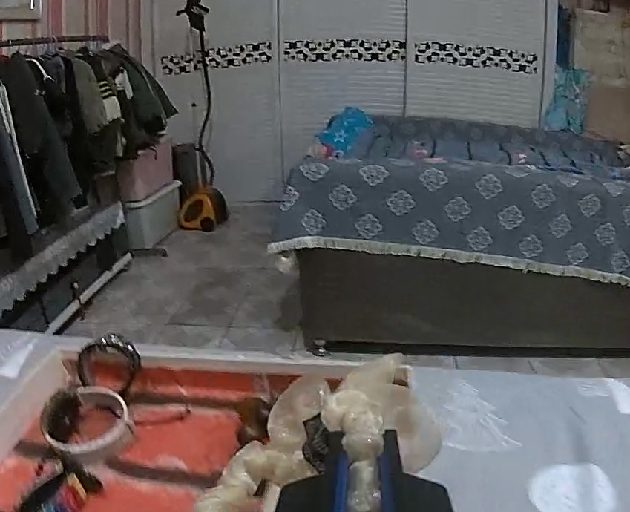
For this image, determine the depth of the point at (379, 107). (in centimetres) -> Approximately 324.5 cm.
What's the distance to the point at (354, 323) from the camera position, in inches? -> It's 64.2 in away.
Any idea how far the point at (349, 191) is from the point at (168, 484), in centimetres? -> ~121.7 cm
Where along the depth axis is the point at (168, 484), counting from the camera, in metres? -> 0.275 m.
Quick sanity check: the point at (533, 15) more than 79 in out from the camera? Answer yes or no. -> Yes
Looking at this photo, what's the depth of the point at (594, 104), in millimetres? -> The camera is 2888 mm from the point at (594, 104).
